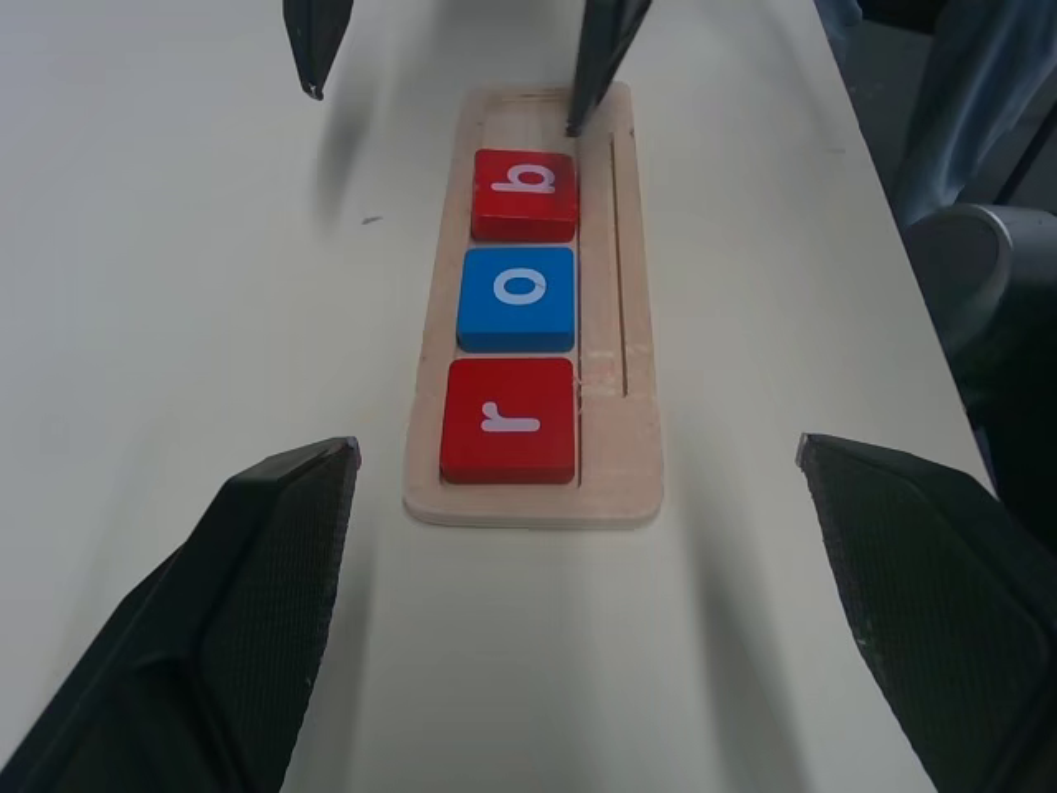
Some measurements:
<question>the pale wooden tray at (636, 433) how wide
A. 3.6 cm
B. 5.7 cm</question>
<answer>B</answer>
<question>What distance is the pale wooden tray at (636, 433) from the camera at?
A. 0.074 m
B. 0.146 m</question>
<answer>B</answer>
